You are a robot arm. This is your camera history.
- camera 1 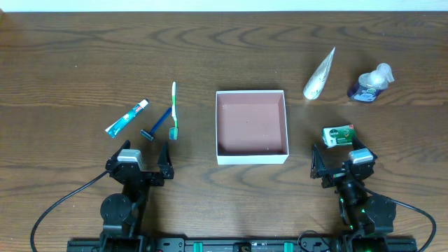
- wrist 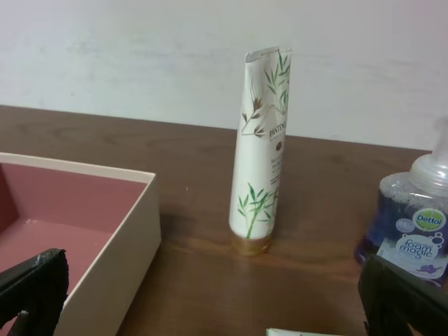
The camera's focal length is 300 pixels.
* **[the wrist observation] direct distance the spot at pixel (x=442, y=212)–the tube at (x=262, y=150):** 15.8 centimetres
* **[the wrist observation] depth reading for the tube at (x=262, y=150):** 26.8 centimetres
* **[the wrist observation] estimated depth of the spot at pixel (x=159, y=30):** 55.2 centimetres
